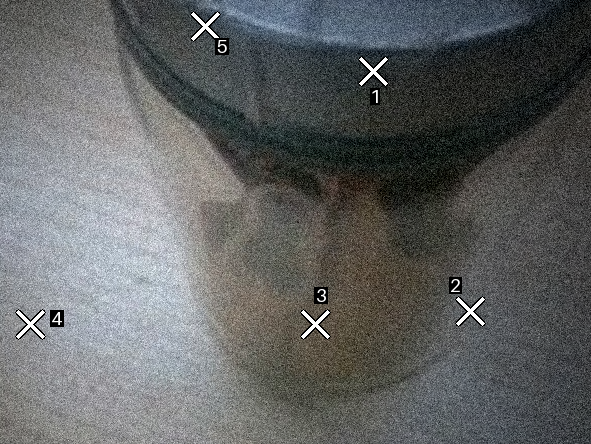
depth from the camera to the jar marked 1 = 7.2 centimeters
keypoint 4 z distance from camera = 17.1 centimeters
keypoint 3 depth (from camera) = 12.8 centimeters
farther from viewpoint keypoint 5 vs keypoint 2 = Keypoint 2
